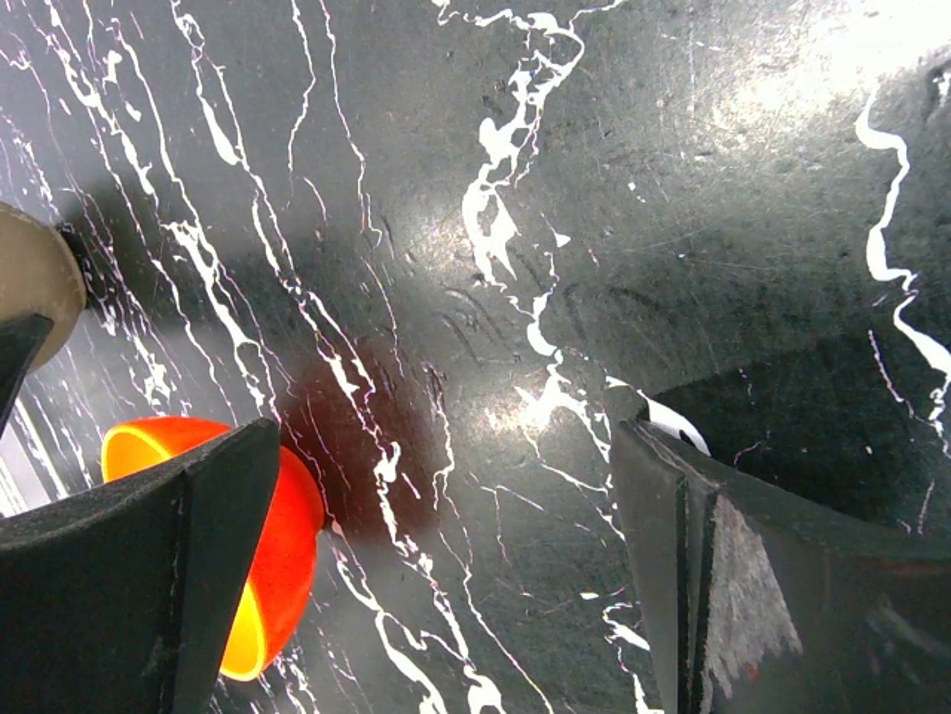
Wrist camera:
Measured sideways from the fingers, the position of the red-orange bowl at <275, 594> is 6.4cm left.
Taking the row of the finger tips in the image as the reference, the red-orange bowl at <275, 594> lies below it.
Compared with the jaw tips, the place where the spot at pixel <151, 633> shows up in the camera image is lower.
